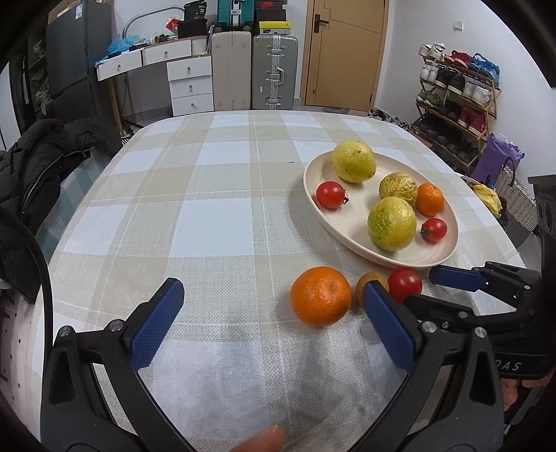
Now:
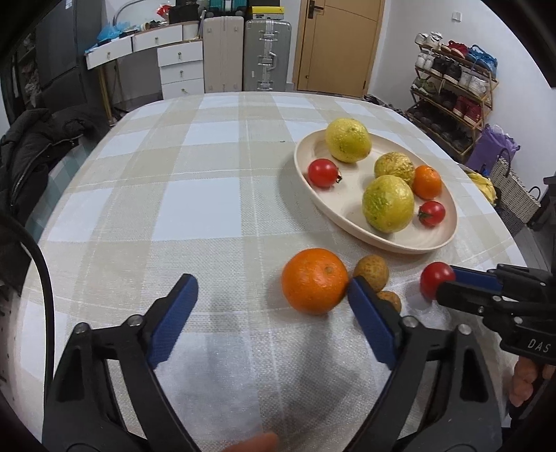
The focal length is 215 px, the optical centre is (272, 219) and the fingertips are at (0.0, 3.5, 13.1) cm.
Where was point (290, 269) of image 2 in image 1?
[298, 286]
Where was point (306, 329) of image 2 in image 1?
[313, 340]
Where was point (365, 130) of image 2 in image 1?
[370, 152]
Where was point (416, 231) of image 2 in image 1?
[419, 247]
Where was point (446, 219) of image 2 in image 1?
[447, 235]
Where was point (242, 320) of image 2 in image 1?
[254, 331]
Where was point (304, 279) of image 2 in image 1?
[310, 295]
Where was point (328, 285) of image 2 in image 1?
[332, 301]
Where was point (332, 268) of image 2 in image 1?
[336, 286]
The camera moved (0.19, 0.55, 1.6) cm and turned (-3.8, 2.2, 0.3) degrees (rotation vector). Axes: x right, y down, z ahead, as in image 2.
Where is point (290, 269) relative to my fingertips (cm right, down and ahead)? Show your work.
Match in image 1: (298, 286)
Lens distortion: small
Corrected for the turn = (298, 286) rotated by (3.8, -2.2, -0.3) degrees = (290, 270)
Parallax in y = 270 − 269 = 1 px, too small to triangulate
Depth ≈ 13.9 cm
Right of the camera = (x − centre x) × depth / focal length = (290 − 272) × 13.9 / 215 = 1.2 cm
Down from the camera = (y − centre y) × depth / focal length = (269 − 219) × 13.9 / 215 = 3.2 cm
Offset = (right, down, depth) − fingertips = (1.2, 3.2, 13.9) − (0.0, 3.5, 13.1) = (1.2, -0.3, 0.8) cm
Between the fingers? maybe
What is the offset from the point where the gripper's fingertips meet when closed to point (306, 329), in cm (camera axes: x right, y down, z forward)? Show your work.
Match in image 1: (313, 340)
Lens distortion: too large to triangulate
Depth ≈ 14.2 cm
Right of the camera ≈ 2.5 cm
Down from the camera ≈ 8.2 cm
Offset = (right, down, depth) − fingertips = (2.5, 8.2, 14.2) − (0.0, 3.5, 13.1) = (2.5, 4.7, 1.1) cm
Between the fingers? no
